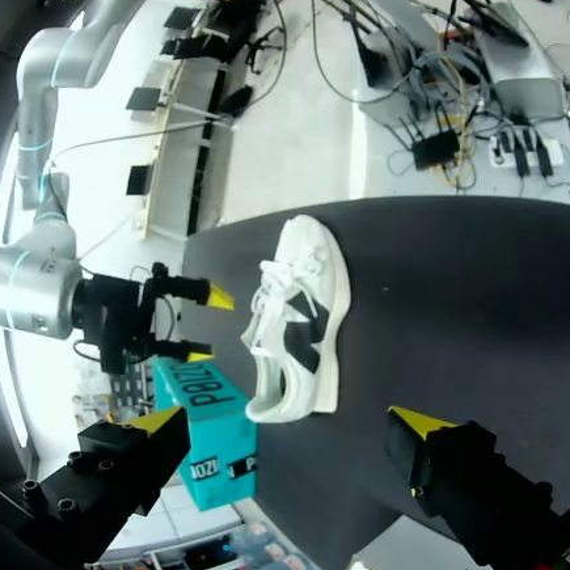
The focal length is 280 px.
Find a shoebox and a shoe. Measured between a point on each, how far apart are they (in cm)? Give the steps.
Shoebox: pixel (218, 465), depth ≈ 52.1 cm
Shoe: pixel (303, 298), depth ≈ 34.8 cm
Difference across the image ≈ 39.5 cm
Depth difference = 52.1 − 34.8 = 17.3 cm
Distance = √(difference across the image² + depth difference²) = √(39.5² + 17.3²) = 43.1 cm
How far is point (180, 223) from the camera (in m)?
3.08
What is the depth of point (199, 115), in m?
2.77
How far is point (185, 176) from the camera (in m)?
2.99
